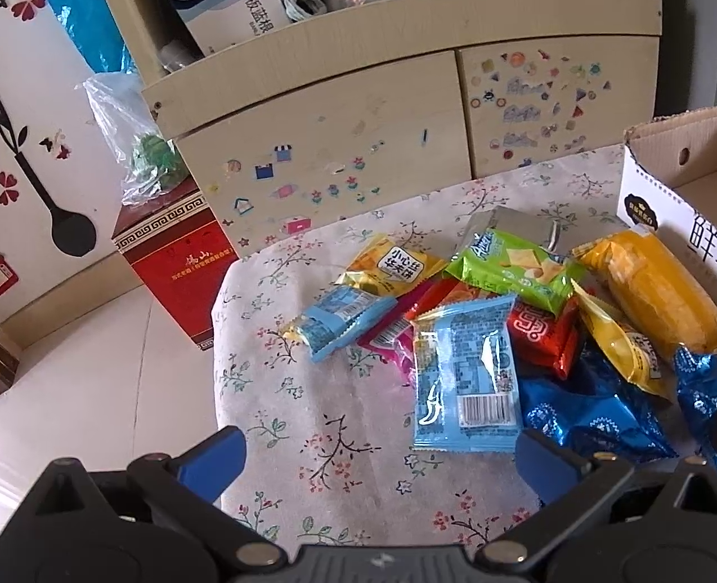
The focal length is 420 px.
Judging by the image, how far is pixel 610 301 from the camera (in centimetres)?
27.0

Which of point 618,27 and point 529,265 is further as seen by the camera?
point 618,27

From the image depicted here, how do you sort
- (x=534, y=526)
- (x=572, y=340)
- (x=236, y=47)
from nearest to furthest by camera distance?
1. (x=534, y=526)
2. (x=572, y=340)
3. (x=236, y=47)

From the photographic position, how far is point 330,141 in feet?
1.23

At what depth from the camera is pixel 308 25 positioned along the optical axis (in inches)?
11.72

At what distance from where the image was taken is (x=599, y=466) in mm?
81

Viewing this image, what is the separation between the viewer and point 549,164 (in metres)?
0.42

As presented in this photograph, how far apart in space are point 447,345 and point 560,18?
0.35 metres

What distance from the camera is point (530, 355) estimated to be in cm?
22.3

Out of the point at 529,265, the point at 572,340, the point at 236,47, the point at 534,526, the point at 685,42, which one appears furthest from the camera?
the point at 685,42

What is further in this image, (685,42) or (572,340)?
(685,42)

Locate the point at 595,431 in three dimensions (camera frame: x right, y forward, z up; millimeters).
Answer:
(115, 173, -66)

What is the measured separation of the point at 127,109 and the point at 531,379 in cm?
63.4

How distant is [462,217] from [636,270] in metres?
0.19

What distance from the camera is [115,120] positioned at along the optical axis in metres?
0.53

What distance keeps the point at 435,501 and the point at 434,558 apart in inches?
7.14

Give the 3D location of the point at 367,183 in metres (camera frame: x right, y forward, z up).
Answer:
(0.008, 0.413, 0.109)

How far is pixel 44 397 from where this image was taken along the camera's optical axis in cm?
82.6

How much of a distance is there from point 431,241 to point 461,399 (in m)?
0.19

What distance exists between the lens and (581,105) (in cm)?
38.4

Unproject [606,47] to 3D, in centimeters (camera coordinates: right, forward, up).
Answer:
(25.7, 33.6, 27.1)

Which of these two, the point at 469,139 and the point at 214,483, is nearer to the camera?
the point at 214,483

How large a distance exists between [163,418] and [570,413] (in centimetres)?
70.1
